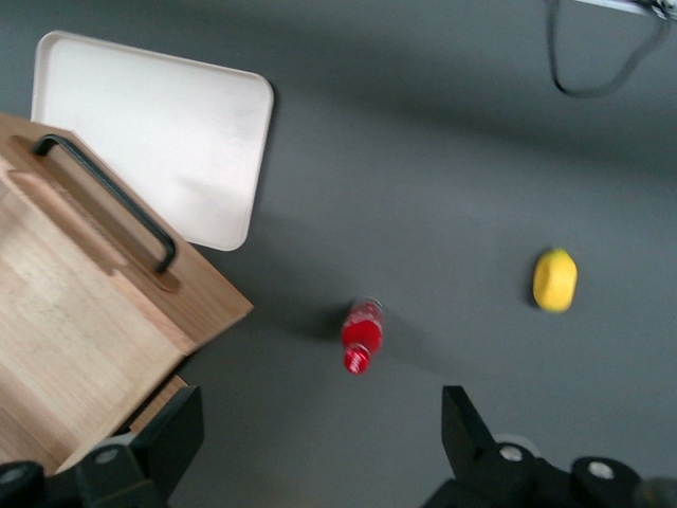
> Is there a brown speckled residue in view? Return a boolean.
False
> So how far away from us is the drawer at [74, 307] in this picture?
45.6cm.
> What is the depth value of pixel [284, 222]?
63.0cm.
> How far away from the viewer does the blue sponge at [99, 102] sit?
Blue sponge not found.
